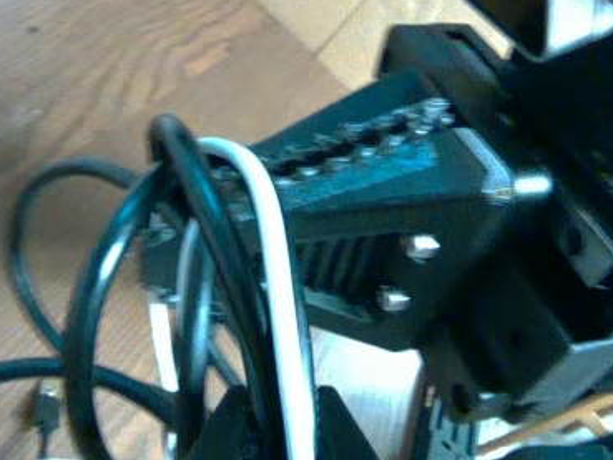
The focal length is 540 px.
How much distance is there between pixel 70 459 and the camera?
306 mm

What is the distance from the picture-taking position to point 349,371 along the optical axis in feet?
1.621

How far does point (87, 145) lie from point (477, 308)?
0.385 metres

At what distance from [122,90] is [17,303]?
0.247 meters

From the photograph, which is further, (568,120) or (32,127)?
(32,127)

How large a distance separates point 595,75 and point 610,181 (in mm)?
25

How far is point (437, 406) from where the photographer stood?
0.515 m

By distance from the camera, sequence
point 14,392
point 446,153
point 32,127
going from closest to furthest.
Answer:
point 446,153, point 14,392, point 32,127

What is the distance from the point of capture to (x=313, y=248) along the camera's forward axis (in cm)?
13.8

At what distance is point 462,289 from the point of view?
0.140m

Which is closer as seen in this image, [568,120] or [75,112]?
[568,120]

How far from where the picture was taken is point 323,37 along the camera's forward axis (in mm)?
800

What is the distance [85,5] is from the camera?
1.757 feet

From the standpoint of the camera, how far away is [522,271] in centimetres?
12.8

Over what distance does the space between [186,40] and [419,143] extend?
0.557 meters

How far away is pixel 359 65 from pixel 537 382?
734 mm

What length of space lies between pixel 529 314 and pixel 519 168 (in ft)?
0.112

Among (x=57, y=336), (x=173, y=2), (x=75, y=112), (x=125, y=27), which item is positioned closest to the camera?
(x=57, y=336)

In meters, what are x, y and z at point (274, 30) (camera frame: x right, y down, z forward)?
(-0.046, -0.289, 0.778)

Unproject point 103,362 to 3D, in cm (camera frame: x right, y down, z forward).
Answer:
(-13.3, 8.7, 34.9)

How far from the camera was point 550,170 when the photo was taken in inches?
4.97

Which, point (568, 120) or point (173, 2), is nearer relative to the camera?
point (568, 120)

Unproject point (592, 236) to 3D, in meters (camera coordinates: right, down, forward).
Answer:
(0.061, 0.001, 0.117)
